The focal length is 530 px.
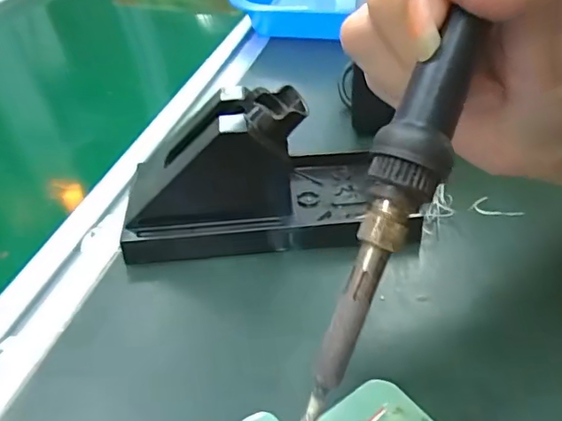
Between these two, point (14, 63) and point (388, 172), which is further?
point (14, 63)

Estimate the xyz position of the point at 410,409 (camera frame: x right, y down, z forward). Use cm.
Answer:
(4.4, 6.7, 17.5)

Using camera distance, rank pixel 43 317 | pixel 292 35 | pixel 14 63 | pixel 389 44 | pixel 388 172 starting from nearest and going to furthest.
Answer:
pixel 388 172 < pixel 389 44 < pixel 43 317 < pixel 292 35 < pixel 14 63

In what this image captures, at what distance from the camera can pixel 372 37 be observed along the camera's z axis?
0.562ft

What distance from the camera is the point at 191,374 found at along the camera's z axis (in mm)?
234

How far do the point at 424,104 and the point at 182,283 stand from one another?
0.170m

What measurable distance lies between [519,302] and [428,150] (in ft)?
0.511

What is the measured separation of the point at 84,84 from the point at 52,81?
59mm

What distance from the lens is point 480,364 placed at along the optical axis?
232 mm

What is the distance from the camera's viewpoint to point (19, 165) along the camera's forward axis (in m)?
1.108

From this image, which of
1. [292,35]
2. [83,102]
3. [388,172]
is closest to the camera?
[388,172]

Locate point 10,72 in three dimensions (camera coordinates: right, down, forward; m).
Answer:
(-0.495, -0.253, 1.002)

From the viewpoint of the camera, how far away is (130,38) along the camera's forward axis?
1034 millimetres

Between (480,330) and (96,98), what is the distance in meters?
1.035

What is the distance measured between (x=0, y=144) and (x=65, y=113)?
135 millimetres

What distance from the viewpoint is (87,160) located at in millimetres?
1194

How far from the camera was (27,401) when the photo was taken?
222 millimetres

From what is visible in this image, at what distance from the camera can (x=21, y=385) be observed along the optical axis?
8.95 inches

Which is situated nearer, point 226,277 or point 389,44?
point 389,44

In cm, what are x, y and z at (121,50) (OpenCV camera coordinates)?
(-30.8, -30.9, 105.0)

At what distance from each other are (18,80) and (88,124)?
0.166 metres

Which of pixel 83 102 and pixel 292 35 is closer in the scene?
pixel 292 35

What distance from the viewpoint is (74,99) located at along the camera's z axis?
1.104 metres
